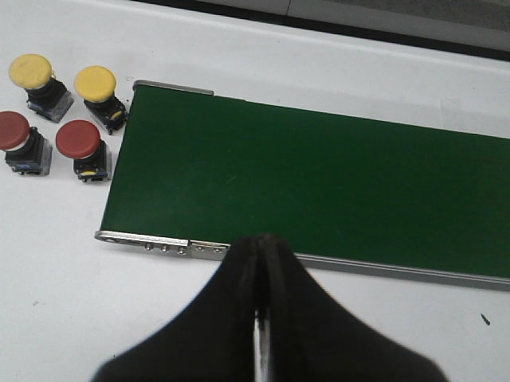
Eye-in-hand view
Question: how wide is the yellow button at (94, 83), more than 5 centimetres?
(A) Yes
(B) No
Answer: B

Question: Quick one: depth of the yellow button at (94, 83)?
(A) 37.6 centimetres
(B) 65.5 centimetres
Answer: A

Question: Tell me the distance between the camera and the red button at (78, 138).
(A) 58.5 centimetres
(B) 21.4 centimetres
(C) 35.4 centimetres
Answer: C

